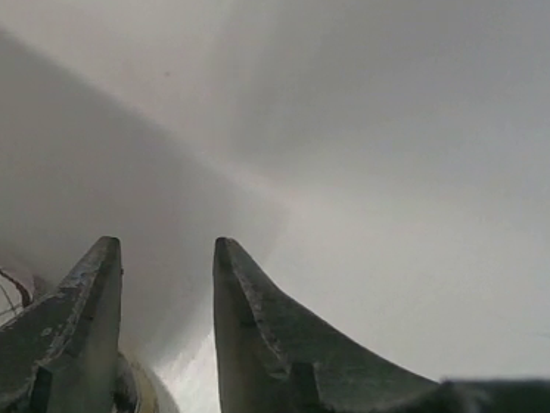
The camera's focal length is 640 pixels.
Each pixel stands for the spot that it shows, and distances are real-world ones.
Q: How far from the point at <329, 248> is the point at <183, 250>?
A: 0.041 metres
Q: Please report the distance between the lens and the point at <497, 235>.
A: 0.176 metres
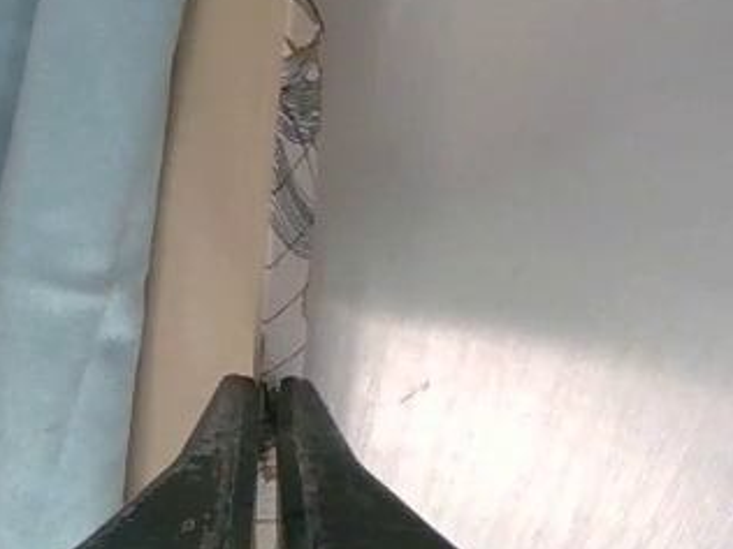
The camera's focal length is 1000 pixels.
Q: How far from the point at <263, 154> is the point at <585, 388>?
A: 0.065 metres
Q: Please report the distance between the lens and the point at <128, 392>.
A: 0.141 metres
